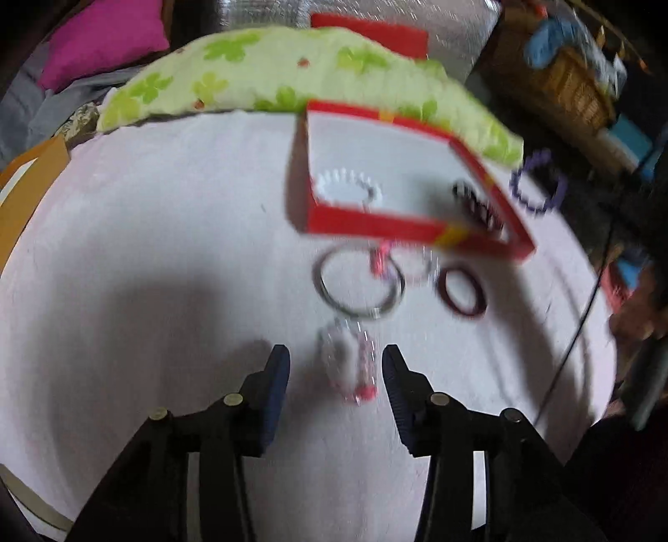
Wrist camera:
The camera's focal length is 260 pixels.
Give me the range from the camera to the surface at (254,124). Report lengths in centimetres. approx. 29.6 centimetres
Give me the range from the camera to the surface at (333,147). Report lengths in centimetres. approx. 27.9 centimetres
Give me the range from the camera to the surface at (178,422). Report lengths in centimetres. approx. 6.6 centimetres
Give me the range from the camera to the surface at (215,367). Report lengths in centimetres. approx. 13.3 centimetres
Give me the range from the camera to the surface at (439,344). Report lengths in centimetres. approx. 17.2 centimetres
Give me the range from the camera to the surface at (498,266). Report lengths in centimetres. approx. 23.5 centimetres
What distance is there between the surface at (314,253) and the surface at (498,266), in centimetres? approx. 19.7 centimetres
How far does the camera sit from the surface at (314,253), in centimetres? approx. 19.2 centimetres
